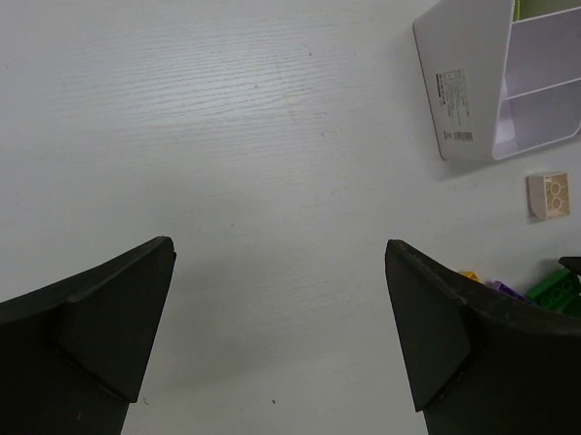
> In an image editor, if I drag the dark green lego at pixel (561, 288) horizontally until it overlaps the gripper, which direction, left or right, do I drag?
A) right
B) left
B
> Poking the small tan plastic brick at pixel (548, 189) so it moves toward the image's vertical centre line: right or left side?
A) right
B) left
A
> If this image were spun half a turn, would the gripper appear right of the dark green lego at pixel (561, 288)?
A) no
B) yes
B
